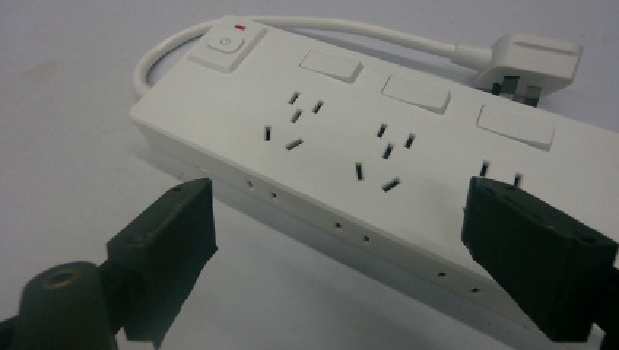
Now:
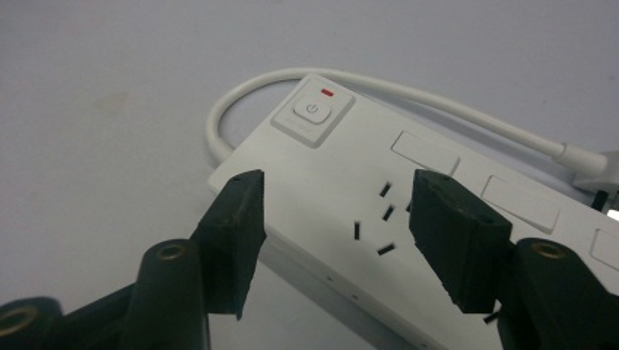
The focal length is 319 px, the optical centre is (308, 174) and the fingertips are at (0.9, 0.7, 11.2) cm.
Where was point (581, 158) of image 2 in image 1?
[470, 52]
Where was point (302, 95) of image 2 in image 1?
[217, 32]
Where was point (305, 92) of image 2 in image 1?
[220, 29]
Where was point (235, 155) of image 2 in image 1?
[154, 89]
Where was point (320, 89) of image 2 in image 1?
[234, 25]
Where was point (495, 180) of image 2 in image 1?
[394, 78]
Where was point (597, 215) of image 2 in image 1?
[484, 94]
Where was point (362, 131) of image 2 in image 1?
[273, 55]
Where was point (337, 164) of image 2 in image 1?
[250, 83]
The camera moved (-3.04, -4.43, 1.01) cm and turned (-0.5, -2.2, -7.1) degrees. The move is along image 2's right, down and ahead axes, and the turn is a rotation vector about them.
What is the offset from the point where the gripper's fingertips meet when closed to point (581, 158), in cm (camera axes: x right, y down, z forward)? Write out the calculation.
In image 1: (470, 52)
Lens distortion: small
With the camera's turn undone = (470, 52) rotated by (0.5, 2.2, 7.1) degrees = (501, 68)
Parallax in y = 68 - 158 = -90 px
Pixels from centre = 68 - 174 = -106 px
Depth = (focal length * move down - pixels from centre * move ahead) / parallax = (319 * (-4.43) - (-106) * 1.01) / (-90) = (-1413.17 - (-107.06)) / (-90) = -1306.11 / (-90) = 14.5 cm
Right of the camera: about 12.6 cm
Down from the camera: about -0.7 cm
Offset = (right, down, depth) - fingertips = (12.6, -0.7, 14.5) - (0.9, 0.7, 11.2) = (11.7, -1.4, 3.3) cm
Would closing now pinch that exact spot? no
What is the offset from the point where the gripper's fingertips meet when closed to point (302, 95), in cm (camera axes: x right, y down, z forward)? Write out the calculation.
In image 1: (217, 32)
Lens distortion: small
With the camera's turn undone = (217, 32) rotated by (0.5, 2.2, 7.1) degrees = (248, 21)
Parallax in y = 21 - 95 = -74 px
Pixels from centre = 21 - 174 = -153 px
Depth = (focal length * move down - pixels from centre * move ahead) / parallax = (319 * (-4.43) - (-153) * 1.01) / (-74) = (-1413.17 - (-154.53)) / (-74) = -1258.64 / (-74) = 17.0 cm
Right of the camera = (x - centre x) * depth / focal length = (302 - 308) * 17.0 / 319 = -0.3 cm
Down from the camera = (y - centre y) * depth / focal length = (95 - 174) * 17.0 / 319 = -4.2 cm
Offset = (right, down, depth) - fingertips = (-0.3, -4.2, 17.0) - (0.9, 0.7, 11.2) = (-1.2, -4.9, 5.8) cm
Would closing now pinch that exact spot? no
